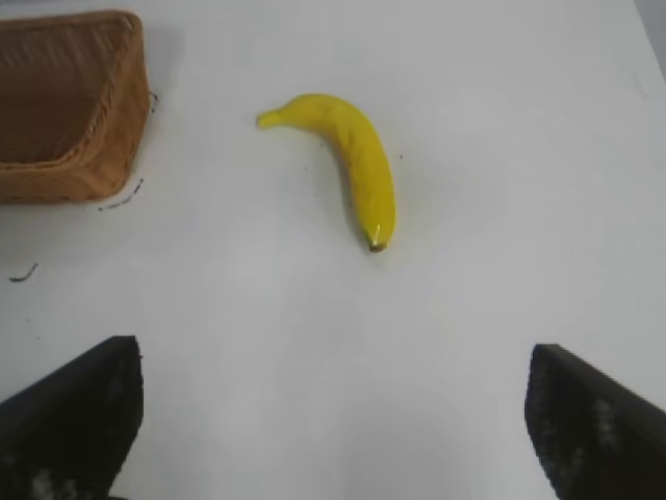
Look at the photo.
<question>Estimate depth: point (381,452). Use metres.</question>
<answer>0.340 m</answer>
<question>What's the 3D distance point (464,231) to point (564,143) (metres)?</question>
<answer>0.125 m</answer>
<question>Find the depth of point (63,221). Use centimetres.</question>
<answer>46.1 cm</answer>
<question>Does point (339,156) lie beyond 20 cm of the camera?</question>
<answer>yes</answer>
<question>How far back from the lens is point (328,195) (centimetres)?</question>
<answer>45.1 cm</answer>
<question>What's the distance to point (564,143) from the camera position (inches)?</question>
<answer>17.9 in</answer>
